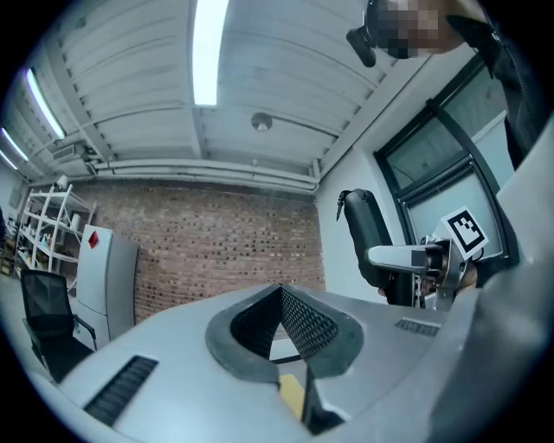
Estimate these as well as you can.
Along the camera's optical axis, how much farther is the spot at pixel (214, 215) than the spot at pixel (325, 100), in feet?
Approximately 2.0 feet
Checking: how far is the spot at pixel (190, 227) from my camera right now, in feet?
Approximately 5.1 feet
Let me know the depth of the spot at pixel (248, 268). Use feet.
Approximately 5.2 feet
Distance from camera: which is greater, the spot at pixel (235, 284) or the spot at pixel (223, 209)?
The spot at pixel (223, 209)
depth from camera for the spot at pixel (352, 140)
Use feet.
Approximately 4.4 feet
